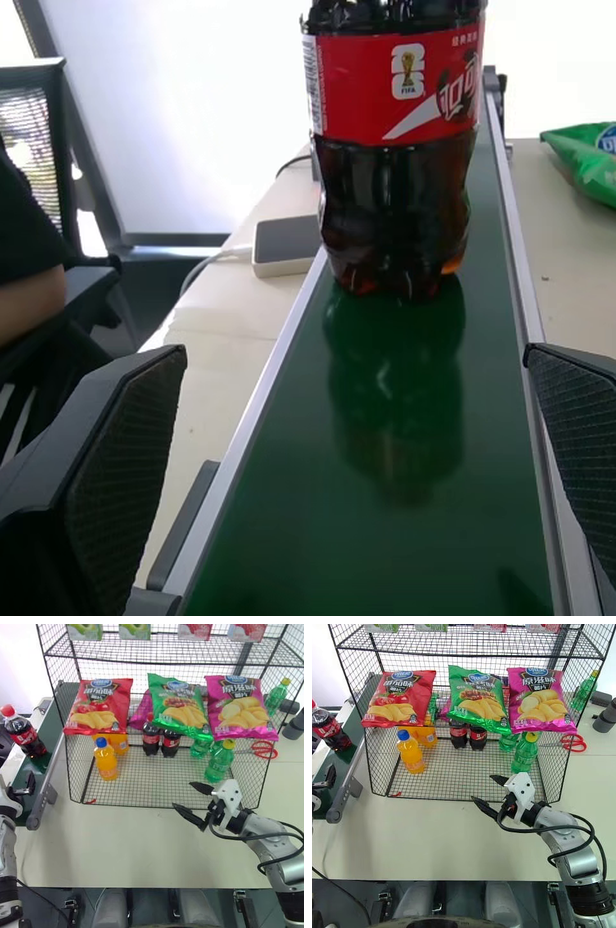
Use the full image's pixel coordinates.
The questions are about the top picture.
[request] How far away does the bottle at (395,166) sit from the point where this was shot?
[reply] The bottle at (395,166) sits about 0.176 m away.
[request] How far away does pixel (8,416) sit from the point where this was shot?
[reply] Pixel (8,416) sits about 0.567 m away.
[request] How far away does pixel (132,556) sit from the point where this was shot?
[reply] Pixel (132,556) sits about 0.073 m away.
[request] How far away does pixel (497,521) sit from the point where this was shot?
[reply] Pixel (497,521) sits about 0.120 m away.
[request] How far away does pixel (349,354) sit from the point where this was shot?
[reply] Pixel (349,354) sits about 0.179 m away.
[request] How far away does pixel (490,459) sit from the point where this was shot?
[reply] Pixel (490,459) sits about 0.136 m away.
